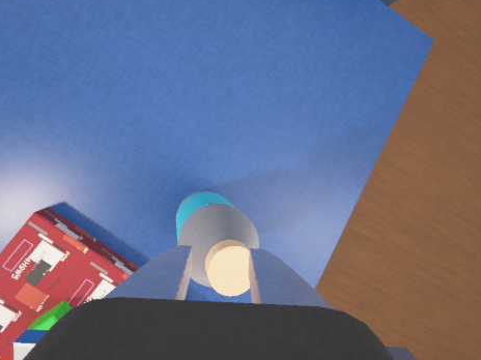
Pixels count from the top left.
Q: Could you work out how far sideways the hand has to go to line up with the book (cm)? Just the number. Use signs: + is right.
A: -17.2
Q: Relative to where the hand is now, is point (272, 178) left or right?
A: right
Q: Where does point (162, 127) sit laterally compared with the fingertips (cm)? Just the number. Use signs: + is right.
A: -6.6
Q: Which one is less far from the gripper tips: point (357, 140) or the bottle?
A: bottle
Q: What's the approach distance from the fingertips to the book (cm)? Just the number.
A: 10.3
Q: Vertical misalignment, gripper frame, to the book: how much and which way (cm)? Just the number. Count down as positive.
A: 7.4
